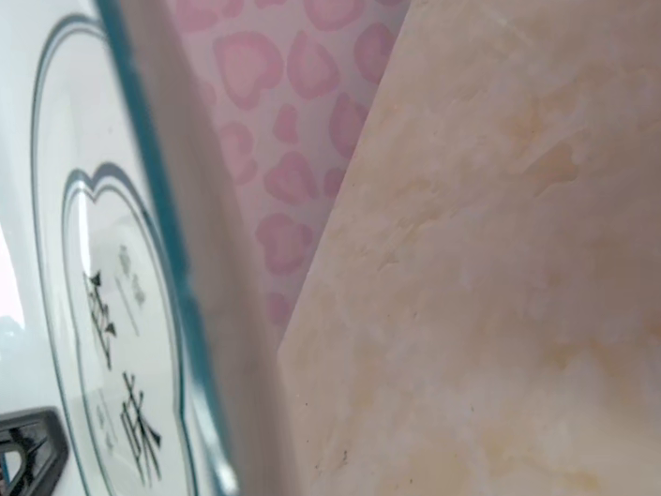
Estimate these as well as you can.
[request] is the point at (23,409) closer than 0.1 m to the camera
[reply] No
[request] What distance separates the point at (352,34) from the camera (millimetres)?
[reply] 699
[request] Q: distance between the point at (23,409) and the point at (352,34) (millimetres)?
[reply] 577
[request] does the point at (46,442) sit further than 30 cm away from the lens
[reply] No
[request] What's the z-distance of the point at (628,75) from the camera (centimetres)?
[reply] 36.1
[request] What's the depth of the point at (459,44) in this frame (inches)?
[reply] 20.7
